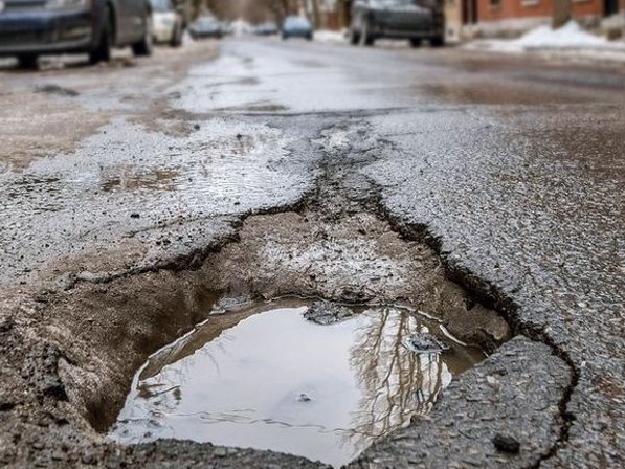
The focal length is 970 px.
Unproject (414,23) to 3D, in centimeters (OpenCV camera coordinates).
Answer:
(254, -529, 2453)

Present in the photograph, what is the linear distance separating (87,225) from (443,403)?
1696mm

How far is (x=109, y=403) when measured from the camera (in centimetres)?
209

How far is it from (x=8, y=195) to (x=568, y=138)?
2.87 m

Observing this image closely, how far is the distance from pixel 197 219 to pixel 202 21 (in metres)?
55.0

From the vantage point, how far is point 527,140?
5.03 m

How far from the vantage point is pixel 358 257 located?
309cm

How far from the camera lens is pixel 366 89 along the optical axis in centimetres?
832

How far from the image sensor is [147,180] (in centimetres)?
399

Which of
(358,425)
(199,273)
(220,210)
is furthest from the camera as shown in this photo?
(220,210)

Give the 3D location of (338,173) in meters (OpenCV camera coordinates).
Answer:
(0.11, -0.26, 4.14)

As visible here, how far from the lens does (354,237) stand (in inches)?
129

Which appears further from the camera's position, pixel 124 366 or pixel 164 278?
pixel 164 278

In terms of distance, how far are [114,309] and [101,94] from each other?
570 centimetres

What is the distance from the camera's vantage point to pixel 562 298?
2458 mm

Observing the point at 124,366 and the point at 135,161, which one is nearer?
the point at 124,366

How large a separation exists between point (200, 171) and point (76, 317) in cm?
186

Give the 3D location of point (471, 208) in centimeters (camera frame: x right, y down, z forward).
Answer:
(56, -9, 345)

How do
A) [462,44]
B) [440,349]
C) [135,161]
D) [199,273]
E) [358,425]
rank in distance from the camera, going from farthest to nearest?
[462,44] > [135,161] > [199,273] > [440,349] > [358,425]

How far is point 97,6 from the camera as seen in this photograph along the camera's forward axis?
39.1 ft

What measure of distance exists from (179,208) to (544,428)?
6.50 feet

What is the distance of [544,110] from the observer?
647cm

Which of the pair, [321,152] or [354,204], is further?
[321,152]
